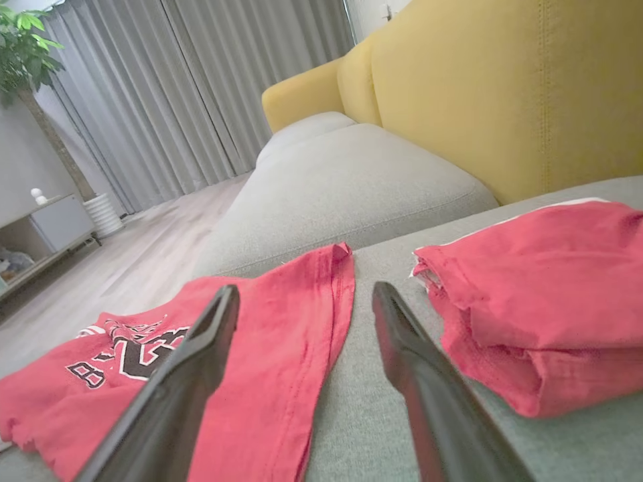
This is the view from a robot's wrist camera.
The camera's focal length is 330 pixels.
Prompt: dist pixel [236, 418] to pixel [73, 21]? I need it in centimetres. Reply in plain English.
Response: The direct distance between pixel [236, 418] and pixel [73, 21] works out to 420.0cm.

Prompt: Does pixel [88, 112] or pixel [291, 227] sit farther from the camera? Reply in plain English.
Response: Seen from the camera, of pixel [88, 112] and pixel [291, 227] the further one is pixel [88, 112].

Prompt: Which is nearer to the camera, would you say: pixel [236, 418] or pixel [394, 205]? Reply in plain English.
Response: Between pixel [394, 205] and pixel [236, 418], the nearer to the camera turns out to be pixel [236, 418].

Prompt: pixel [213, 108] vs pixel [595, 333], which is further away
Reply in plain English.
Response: Of the pair pixel [213, 108] and pixel [595, 333], the one farther out is pixel [213, 108].

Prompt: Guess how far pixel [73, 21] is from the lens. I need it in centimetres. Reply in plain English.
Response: From the viewpoint of this photo, pixel [73, 21] is 300.1cm away.

